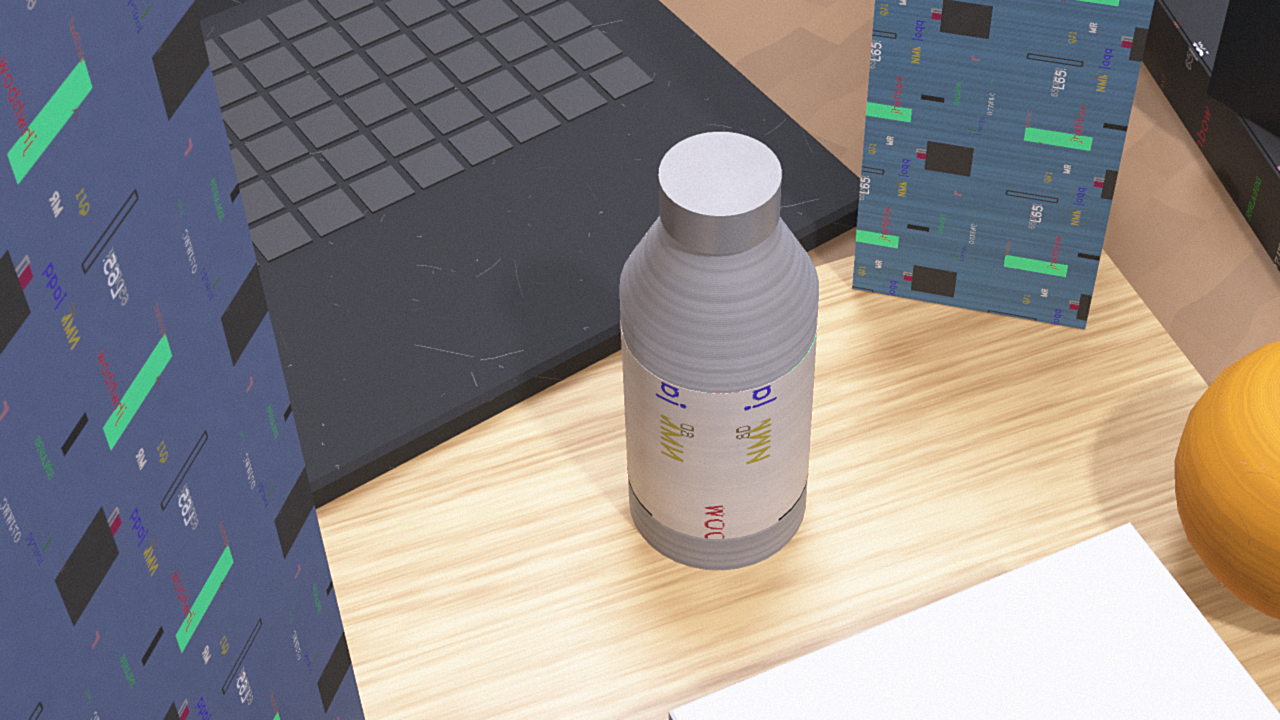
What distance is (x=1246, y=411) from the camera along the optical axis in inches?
20.37

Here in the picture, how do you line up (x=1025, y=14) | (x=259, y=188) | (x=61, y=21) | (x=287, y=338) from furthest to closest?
1. (x=259, y=188)
2. (x=287, y=338)
3. (x=1025, y=14)
4. (x=61, y=21)

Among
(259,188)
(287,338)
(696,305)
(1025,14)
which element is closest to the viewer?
(696,305)

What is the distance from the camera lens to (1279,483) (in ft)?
1.659

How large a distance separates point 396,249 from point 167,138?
1.010 feet

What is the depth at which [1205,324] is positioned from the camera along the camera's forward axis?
627mm

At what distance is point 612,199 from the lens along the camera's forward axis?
65.3cm

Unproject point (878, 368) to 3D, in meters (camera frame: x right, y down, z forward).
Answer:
(0.073, 0.003, 0.617)

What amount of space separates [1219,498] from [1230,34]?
0.182 m

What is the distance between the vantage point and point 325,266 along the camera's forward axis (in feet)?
2.086

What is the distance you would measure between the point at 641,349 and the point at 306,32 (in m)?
0.260

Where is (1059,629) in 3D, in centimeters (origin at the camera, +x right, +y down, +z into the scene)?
(10.0, 6.4, 47.7)

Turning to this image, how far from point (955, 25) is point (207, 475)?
26.8 centimetres

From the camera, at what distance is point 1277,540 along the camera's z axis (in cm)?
50.8

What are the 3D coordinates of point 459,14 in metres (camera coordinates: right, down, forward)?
(-0.065, -0.124, 0.719)

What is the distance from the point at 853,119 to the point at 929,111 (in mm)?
119

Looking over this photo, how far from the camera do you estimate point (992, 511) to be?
579 mm

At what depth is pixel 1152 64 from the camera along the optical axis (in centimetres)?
70.3

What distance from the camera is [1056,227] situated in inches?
23.47

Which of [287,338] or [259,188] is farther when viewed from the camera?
[259,188]

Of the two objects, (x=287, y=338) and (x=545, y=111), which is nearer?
(x=287, y=338)

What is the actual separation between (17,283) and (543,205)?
1.187 feet
